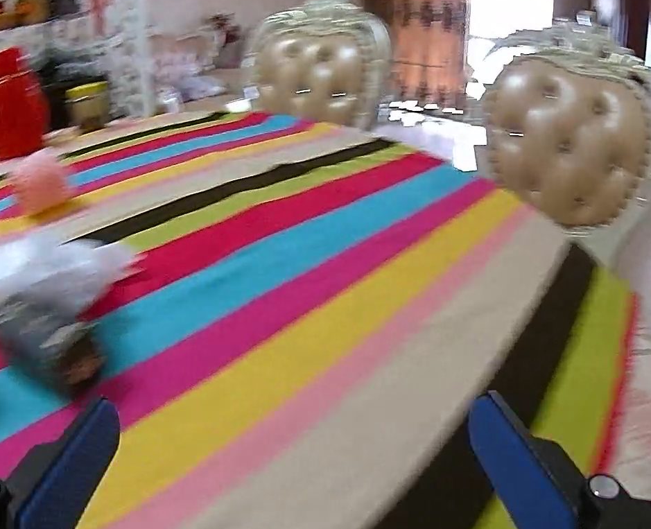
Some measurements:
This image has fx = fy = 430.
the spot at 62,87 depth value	82.5 in
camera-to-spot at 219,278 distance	13.4 in
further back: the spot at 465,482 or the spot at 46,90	the spot at 46,90
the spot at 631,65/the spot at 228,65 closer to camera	the spot at 631,65
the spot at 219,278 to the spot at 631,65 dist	40.7 in
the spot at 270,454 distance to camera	7.9 in
